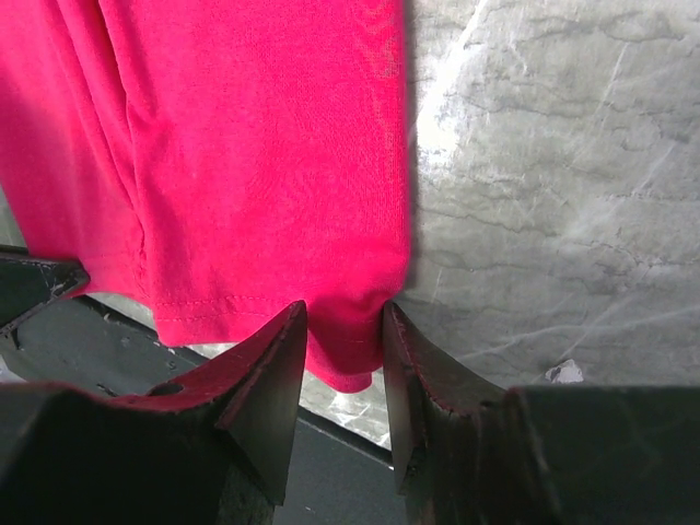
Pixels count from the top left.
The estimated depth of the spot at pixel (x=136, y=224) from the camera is 18.7 centimeters.
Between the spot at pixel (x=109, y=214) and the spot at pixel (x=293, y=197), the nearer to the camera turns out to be the spot at pixel (x=293, y=197).
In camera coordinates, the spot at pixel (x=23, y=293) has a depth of 21.3 centimeters.
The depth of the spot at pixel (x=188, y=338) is 18.8 centimeters.
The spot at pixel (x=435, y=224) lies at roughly 12.8 centimeters from the camera.
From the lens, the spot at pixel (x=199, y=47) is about 13.8 centimeters away.
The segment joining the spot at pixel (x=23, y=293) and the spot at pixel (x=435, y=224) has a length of 21.0 centimeters.
